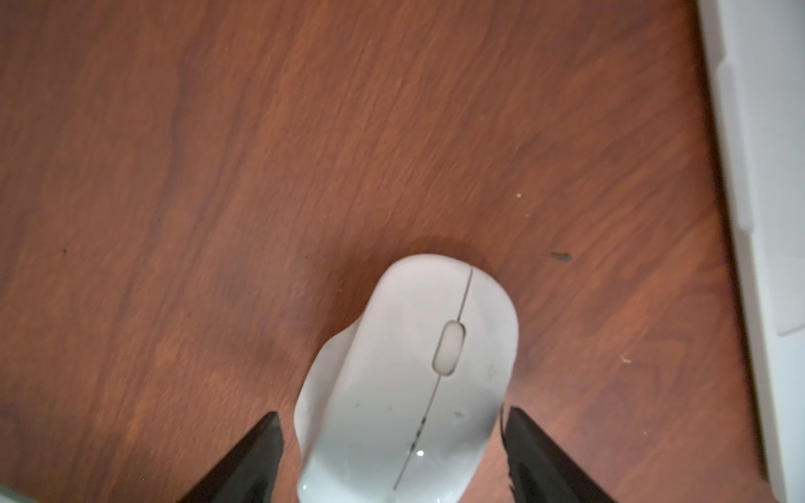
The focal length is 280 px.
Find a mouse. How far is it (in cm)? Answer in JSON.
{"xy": [414, 370], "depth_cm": 8.5}
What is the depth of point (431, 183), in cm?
10.1
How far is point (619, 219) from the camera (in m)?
0.104
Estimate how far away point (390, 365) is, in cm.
8.5
